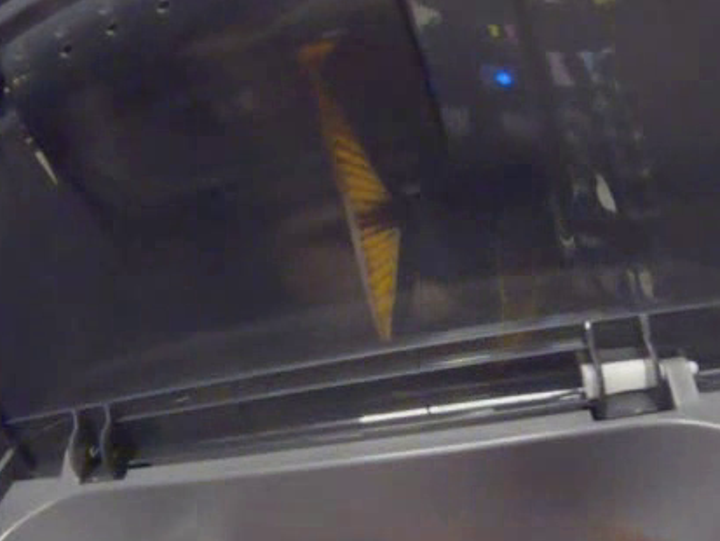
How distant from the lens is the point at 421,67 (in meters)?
0.171

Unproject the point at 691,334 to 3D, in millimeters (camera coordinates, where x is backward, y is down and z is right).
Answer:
(-176, 19, 115)

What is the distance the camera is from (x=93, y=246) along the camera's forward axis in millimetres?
202

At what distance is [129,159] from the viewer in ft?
0.620

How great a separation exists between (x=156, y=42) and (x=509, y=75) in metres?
0.114

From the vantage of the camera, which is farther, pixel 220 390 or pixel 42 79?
pixel 220 390

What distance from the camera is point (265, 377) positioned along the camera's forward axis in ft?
0.713

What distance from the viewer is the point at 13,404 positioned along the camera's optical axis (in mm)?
227

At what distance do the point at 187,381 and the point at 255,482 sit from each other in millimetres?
57

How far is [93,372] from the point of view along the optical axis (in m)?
0.221

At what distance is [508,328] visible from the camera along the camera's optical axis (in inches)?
7.88

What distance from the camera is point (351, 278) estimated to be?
20.1 centimetres

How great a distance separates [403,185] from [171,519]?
171 millimetres

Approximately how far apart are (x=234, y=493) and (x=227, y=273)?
93 millimetres

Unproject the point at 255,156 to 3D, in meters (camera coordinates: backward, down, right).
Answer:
(-0.187, -0.045, -0.035)

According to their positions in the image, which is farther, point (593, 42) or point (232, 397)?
point (232, 397)
